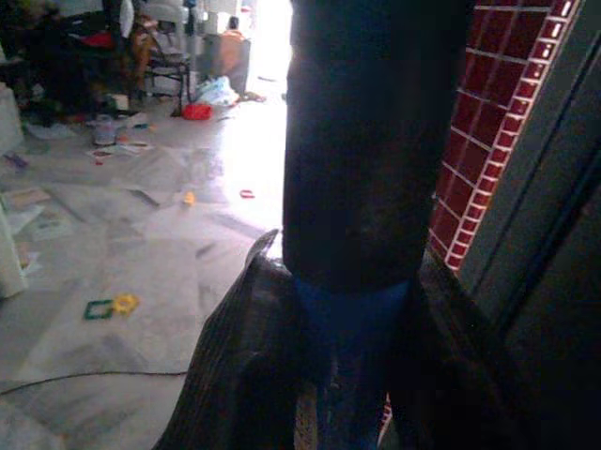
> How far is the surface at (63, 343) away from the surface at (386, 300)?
48.3 inches.
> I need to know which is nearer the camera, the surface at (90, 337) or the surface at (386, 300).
The surface at (386, 300).
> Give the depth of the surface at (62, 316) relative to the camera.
44.3 inches.
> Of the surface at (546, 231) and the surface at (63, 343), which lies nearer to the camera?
The surface at (546, 231).
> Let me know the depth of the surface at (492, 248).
20.0 inches.
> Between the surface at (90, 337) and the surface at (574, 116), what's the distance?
46.8 inches.
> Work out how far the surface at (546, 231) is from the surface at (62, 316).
48.2 inches.
